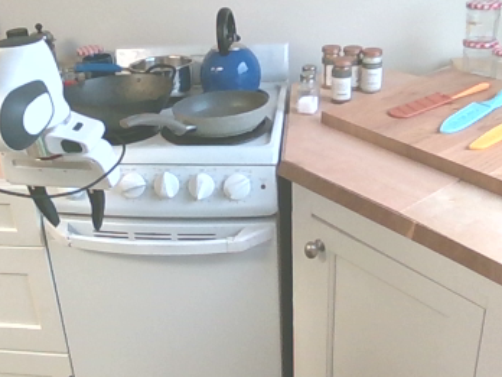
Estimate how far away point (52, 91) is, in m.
0.828
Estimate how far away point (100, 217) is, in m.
0.966
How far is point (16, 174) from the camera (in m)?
0.941
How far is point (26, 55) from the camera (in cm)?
78.3
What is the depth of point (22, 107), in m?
0.741
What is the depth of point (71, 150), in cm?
85.8
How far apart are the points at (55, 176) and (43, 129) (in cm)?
15.7
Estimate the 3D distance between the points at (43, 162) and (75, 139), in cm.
9.8
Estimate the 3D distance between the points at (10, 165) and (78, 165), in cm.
12.6
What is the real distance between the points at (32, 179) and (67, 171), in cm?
7.5
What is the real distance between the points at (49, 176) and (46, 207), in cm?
8.1
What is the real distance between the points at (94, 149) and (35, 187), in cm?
16.0
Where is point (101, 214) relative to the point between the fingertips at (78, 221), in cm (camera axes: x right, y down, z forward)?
4.5, -1.6, -2.6
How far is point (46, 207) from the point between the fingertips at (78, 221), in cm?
6.1
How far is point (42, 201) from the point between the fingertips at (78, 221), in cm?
7.2
